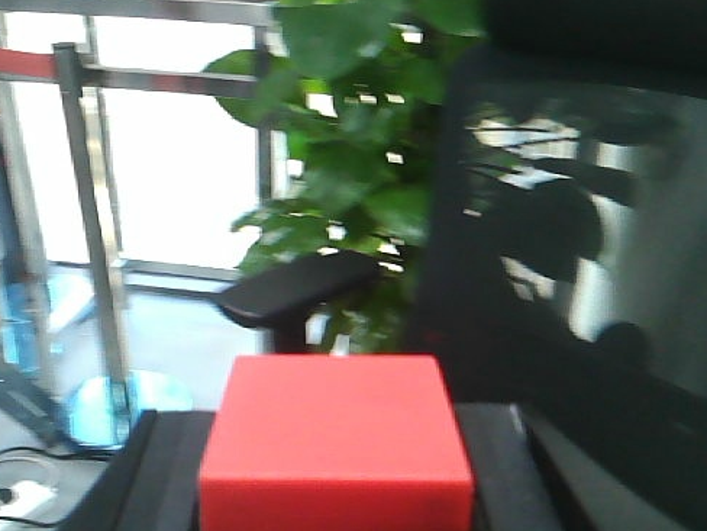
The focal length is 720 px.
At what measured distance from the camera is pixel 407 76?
1084 millimetres

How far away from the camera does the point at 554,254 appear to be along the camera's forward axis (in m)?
0.85

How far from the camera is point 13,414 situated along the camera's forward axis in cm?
143.9

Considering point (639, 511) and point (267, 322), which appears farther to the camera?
point (267, 322)

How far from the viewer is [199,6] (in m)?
1.32

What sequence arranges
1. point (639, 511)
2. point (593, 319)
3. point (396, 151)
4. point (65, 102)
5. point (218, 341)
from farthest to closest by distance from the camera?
point (218, 341) > point (65, 102) > point (396, 151) > point (593, 319) > point (639, 511)

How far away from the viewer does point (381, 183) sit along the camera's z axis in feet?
3.74

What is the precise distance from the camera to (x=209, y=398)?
1.80m

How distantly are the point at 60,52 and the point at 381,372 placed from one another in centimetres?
134.9

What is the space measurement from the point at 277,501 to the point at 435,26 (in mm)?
1027

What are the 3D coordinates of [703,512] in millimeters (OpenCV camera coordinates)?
(364, 258, 771)

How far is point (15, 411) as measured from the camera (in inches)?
56.68

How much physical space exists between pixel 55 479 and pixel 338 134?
3.103 ft

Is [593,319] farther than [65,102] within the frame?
No

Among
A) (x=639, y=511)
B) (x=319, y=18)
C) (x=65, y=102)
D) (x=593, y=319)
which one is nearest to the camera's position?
(x=639, y=511)

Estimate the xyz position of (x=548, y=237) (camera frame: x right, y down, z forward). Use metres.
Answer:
(0.227, -0.033, 0.846)

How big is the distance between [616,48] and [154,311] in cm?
175.3

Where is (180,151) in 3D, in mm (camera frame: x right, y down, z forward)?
(-513, -339, 2102)

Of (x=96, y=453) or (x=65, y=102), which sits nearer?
(x=65, y=102)

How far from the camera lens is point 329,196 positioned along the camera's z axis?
3.724ft

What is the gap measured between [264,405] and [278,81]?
109.6 cm

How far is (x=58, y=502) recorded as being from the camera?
143.3 cm

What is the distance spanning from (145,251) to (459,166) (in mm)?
1528
